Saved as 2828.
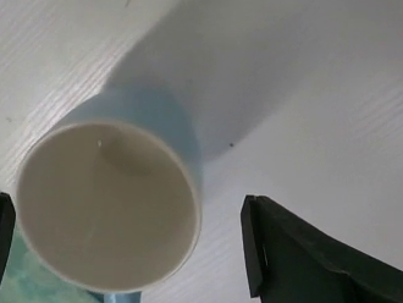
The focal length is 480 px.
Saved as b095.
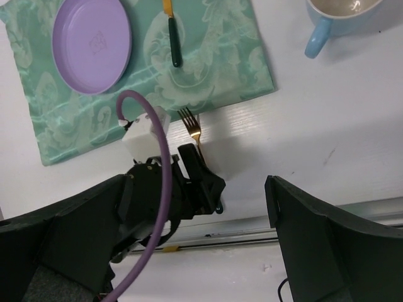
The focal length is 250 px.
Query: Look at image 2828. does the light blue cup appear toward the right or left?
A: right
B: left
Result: B
